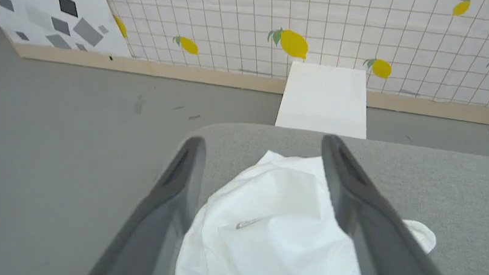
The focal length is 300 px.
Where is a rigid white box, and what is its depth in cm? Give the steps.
Pixel: (322, 99)
Edges: (284, 92), (366, 105)
Span in the image = √((366 - 284)² + (105 - 92)²) = 83 px
Actual span ≈ 21.7 cm
Depth = focal length × actual span / span in the image = 300 × 21.7 / 83 = 78.4 cm
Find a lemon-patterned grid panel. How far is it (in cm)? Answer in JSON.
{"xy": [350, 8], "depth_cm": 74.6}
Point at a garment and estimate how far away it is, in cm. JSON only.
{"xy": [271, 244], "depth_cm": 24.0}
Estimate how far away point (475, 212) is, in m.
0.329
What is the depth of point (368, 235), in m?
0.070
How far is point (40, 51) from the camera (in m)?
1.154
